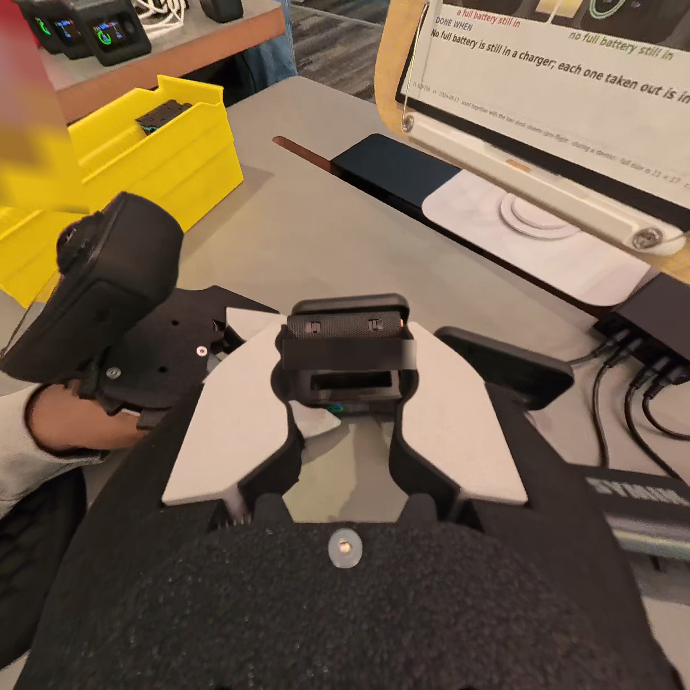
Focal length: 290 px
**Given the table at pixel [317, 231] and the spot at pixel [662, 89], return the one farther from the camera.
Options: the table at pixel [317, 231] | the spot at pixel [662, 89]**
the table at pixel [317, 231]

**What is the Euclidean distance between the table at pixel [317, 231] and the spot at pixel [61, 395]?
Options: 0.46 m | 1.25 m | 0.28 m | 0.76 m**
0.28 m

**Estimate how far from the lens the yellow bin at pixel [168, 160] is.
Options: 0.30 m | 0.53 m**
0.30 m

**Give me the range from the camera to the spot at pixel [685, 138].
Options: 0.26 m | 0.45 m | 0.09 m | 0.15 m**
0.15 m

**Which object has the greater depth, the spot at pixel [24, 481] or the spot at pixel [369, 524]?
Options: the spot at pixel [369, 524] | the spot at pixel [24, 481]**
the spot at pixel [24, 481]

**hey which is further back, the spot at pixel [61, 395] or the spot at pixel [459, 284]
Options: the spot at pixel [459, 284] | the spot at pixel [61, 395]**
the spot at pixel [459, 284]

